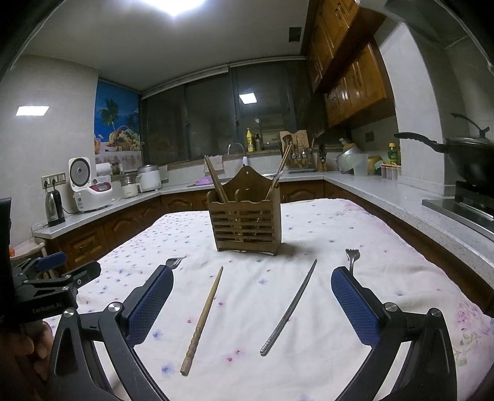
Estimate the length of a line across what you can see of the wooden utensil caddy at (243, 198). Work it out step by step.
Real size ~ 18.8 cm
Edge pixels: (242, 167), (245, 250)
Size in pixels = sqrt((245 - 242)**2 + (250 - 167)**2) = 83 px
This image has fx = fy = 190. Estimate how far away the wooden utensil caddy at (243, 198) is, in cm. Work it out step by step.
Distance from the camera = focal length * real size / size in pixels = 190 * 18.8 / 83 = 43.0 cm
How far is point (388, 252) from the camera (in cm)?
30.3
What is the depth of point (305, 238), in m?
0.44
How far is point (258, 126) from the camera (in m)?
2.00
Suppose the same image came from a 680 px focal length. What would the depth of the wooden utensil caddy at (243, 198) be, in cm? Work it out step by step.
Distance from the camera = focal length * real size / size in pixels = 680 * 18.8 / 83 = 154.0 cm
